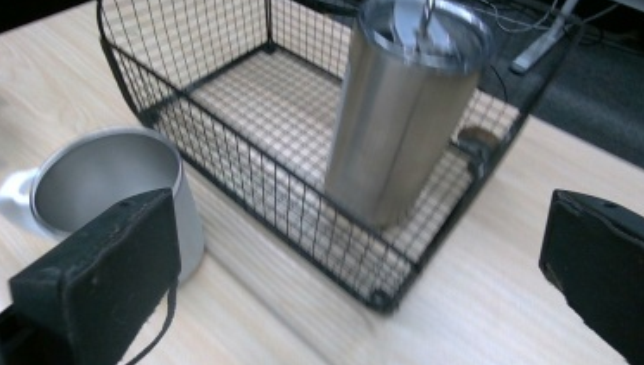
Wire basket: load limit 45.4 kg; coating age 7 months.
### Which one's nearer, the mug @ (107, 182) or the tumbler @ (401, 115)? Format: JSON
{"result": "tumbler"}

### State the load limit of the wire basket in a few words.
45.4 kg

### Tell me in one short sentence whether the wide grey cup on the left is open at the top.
Yes, the wide grey cup is open at the top.

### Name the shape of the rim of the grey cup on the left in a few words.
Round, like a circle

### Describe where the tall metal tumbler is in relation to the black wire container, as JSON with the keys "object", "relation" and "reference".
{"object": "tall metal tumbler", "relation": "in", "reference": "black wire container"}

